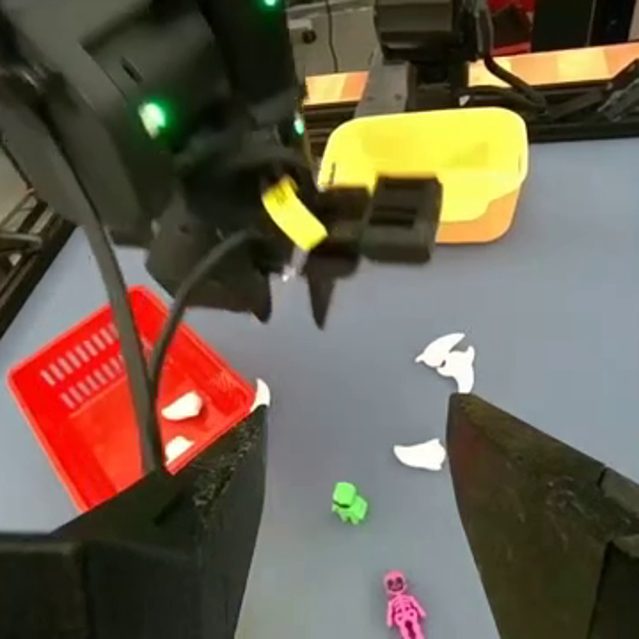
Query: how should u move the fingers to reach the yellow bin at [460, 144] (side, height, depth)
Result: Right: 13.1 centimetres, then up: 3.3 centimetres, then forward: 41.9 centimetres
